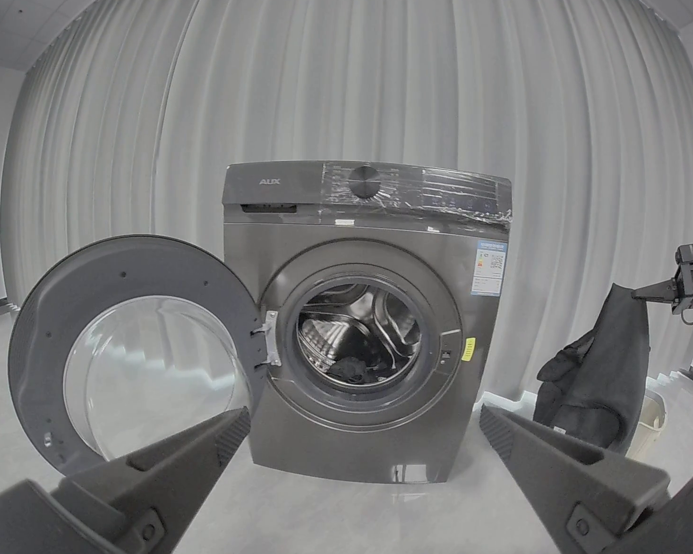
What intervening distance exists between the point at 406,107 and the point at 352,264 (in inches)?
27.80

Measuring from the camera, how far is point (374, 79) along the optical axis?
0.84m

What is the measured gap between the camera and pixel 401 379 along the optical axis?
0.56m

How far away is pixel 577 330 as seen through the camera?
0.81m

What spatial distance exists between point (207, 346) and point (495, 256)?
54.3 centimetres

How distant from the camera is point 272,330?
525mm

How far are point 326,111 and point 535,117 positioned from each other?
0.84 meters

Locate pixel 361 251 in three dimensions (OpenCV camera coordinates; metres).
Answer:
(0.028, -0.049, 0.475)

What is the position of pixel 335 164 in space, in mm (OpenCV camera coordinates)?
(-23, -215, 447)

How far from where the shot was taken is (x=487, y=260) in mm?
440

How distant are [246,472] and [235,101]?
51.60 inches

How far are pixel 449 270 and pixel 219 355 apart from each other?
1.437ft

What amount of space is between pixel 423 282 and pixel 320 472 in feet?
2.02

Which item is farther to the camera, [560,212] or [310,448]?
[560,212]

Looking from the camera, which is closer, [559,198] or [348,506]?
[348,506]

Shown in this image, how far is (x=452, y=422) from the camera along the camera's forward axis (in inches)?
20.18

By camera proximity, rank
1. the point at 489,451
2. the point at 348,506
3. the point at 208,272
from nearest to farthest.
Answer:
the point at 208,272 → the point at 348,506 → the point at 489,451

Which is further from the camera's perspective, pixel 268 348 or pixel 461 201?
pixel 268 348

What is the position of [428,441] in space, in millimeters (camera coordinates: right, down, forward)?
(207, 421, 529)

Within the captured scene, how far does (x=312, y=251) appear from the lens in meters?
0.49

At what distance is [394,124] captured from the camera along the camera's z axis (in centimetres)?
84.3

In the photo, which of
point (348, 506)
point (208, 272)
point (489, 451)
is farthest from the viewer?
point (489, 451)

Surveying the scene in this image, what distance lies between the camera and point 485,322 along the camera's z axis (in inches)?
18.20
